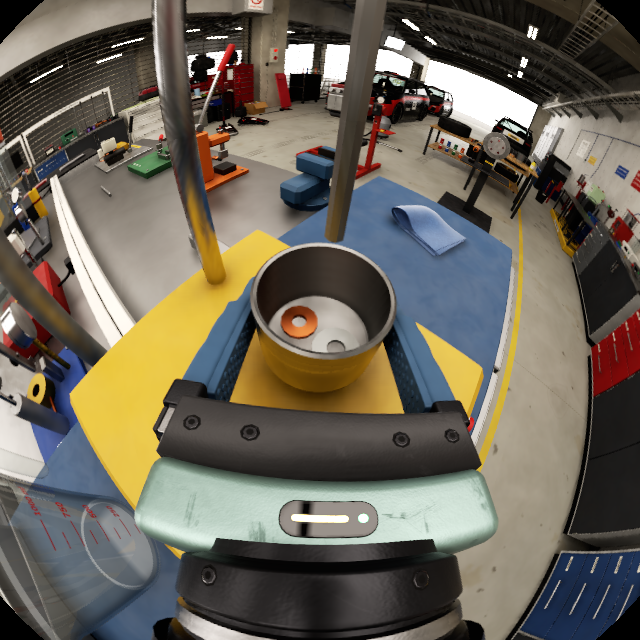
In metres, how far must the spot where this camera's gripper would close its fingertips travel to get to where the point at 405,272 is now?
0.20

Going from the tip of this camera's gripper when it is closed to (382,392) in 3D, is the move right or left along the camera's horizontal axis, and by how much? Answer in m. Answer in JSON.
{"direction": "right", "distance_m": 0.042}

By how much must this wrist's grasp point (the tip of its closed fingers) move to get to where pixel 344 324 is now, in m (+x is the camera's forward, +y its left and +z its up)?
(0.001, -0.015, -0.021)

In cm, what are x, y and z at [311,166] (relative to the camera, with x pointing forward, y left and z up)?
(59.2, 2.3, 40.8)

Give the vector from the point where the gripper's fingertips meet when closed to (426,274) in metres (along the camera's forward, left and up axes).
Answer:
(0.156, -0.144, 0.044)

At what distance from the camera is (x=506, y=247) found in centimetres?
40.1

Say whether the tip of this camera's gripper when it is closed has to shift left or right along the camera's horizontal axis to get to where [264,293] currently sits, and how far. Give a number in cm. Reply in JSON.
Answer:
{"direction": "left", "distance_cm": 3.1}

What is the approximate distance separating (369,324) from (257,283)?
0.08m

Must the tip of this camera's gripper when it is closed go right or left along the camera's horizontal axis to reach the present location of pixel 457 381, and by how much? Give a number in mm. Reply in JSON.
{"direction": "right", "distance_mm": 107}

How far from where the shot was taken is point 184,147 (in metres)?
0.10

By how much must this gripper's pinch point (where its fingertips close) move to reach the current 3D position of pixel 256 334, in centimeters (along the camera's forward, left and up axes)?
(1.7, 4.8, -2.9)

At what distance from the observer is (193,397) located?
61mm

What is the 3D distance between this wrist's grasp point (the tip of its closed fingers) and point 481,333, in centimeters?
23.4

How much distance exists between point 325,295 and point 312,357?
0.269 feet

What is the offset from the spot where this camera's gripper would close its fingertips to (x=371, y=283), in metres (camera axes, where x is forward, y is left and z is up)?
(-0.024, -0.029, 0.003)

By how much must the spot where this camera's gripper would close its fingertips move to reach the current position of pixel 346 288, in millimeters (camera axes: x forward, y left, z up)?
(-3, -16, 2)

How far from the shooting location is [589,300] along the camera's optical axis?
1744 mm

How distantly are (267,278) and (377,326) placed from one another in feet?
0.22

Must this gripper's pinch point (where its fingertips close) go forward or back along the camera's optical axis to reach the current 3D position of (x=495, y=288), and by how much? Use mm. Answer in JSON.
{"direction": "forward", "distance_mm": 160}

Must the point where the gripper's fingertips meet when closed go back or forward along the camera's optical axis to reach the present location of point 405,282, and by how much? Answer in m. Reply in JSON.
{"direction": "forward", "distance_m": 0.143}
